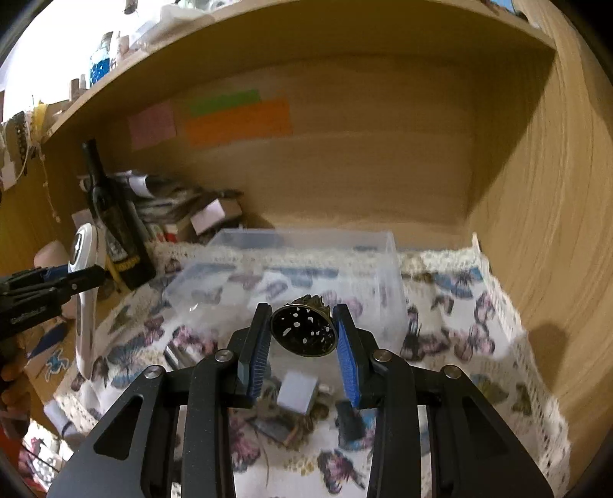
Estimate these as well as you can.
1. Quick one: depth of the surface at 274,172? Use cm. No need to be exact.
approximately 40 cm
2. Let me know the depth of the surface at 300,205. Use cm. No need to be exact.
approximately 42 cm
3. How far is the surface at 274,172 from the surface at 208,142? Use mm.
approximately 143 mm
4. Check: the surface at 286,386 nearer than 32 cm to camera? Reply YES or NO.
YES
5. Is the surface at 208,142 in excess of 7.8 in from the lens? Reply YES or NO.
YES
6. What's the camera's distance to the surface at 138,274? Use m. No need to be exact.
approximately 0.36 m
